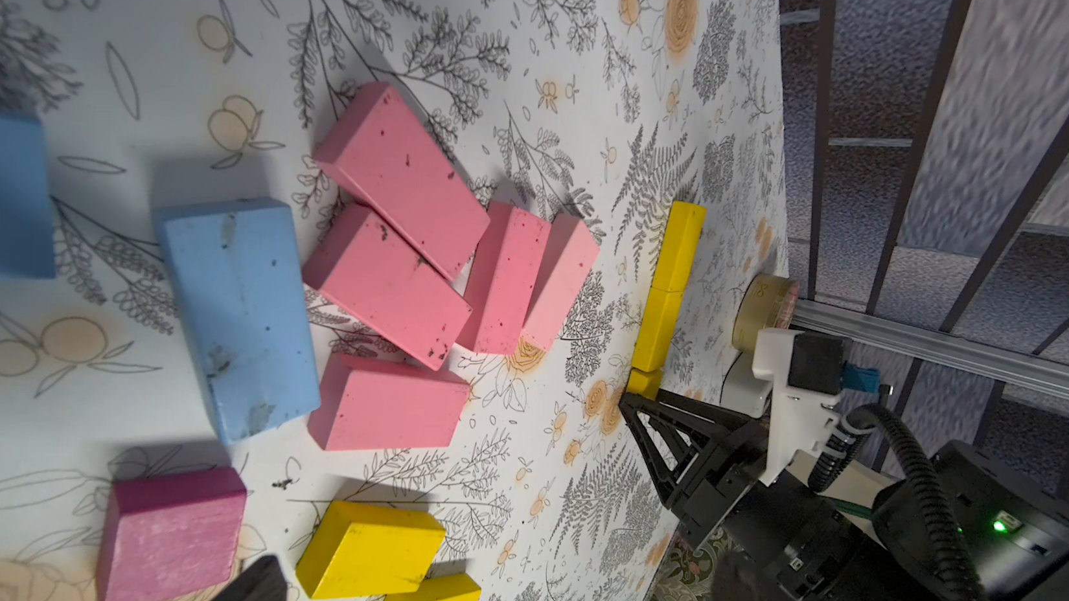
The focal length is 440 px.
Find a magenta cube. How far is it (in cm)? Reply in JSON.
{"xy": [172, 537], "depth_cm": 11.9}
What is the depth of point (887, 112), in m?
0.42
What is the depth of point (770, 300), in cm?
51.1
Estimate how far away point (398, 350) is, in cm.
17.6
